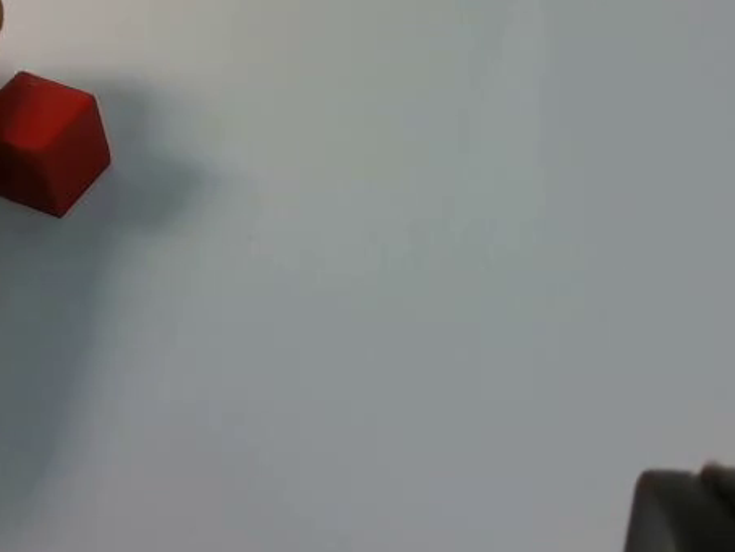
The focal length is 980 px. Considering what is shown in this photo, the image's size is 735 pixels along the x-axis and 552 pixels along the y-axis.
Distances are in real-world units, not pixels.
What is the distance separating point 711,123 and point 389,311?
9.13 inches

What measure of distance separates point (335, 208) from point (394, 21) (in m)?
0.173

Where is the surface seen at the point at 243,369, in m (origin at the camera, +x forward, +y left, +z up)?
(0.461, 0.058, -0.044)

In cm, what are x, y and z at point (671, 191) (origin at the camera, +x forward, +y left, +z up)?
(54.0, -16.2, 4.5)

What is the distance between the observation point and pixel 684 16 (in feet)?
2.118

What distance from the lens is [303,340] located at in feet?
1.550

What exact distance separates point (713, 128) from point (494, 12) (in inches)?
6.38

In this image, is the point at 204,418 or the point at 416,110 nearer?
the point at 204,418

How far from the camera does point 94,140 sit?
531 millimetres

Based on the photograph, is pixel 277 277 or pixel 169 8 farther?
pixel 169 8

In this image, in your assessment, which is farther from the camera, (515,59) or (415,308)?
(515,59)

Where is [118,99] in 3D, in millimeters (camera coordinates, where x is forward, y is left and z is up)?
(591, 150, 107)

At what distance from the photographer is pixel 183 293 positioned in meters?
0.491

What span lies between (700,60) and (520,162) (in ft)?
0.484

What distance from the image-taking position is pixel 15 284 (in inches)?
19.46

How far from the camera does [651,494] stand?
0.114 m

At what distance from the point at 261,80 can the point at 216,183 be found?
0.094 m

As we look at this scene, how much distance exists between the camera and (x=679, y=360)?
0.467 meters

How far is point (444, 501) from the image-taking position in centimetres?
41.8

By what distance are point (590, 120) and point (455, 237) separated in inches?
4.87

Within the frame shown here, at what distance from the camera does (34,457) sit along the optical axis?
16.90 inches
